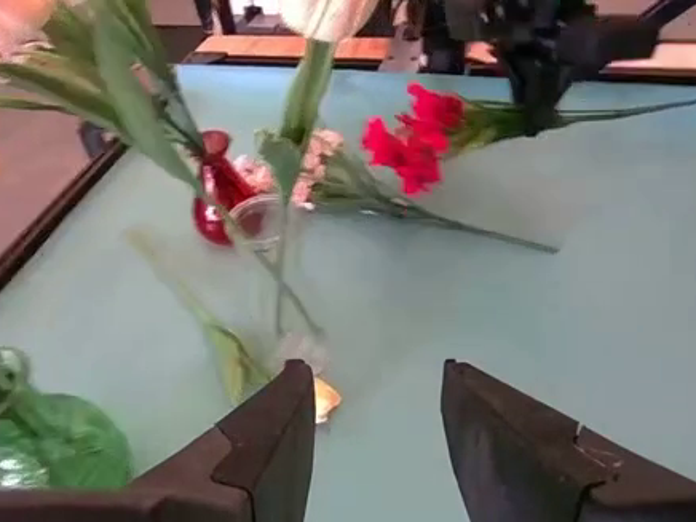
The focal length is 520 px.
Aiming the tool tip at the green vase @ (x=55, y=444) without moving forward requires 0.17 m left and 0.13 m down.
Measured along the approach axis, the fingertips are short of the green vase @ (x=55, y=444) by 0.15 m.
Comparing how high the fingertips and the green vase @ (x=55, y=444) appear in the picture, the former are higher.
